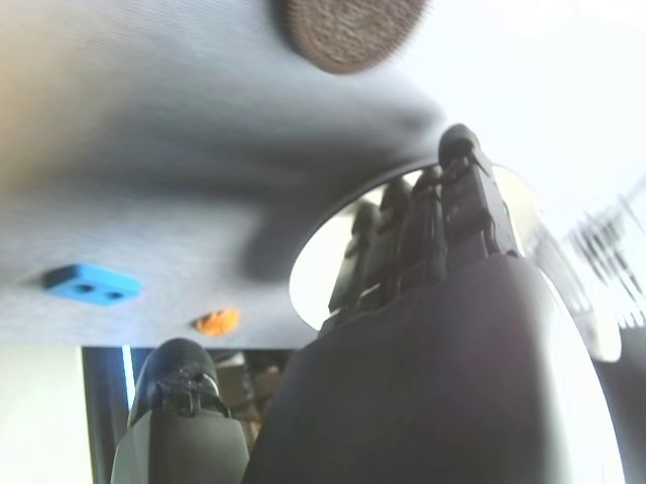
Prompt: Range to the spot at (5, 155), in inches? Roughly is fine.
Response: 4 in

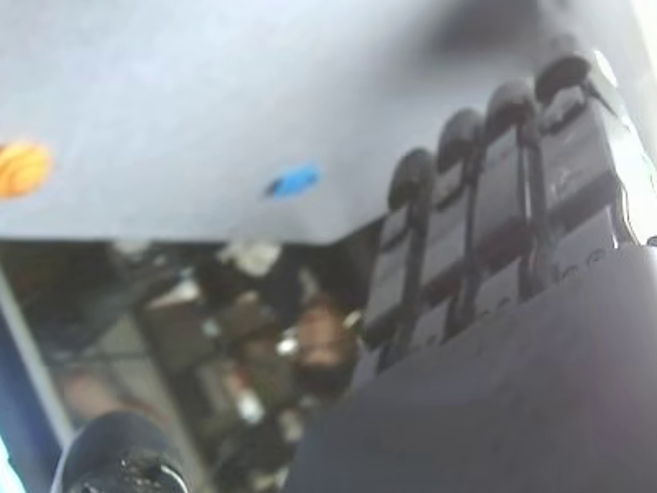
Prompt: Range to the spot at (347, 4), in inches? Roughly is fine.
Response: 12 in

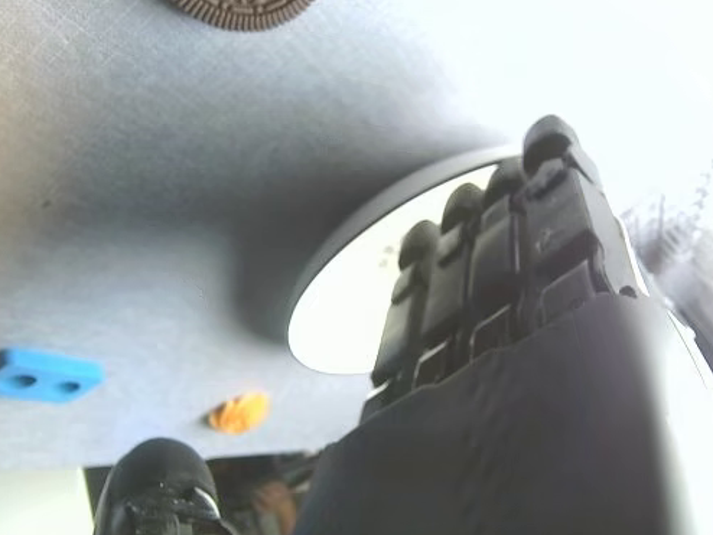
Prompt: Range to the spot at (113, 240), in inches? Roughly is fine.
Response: 7 in

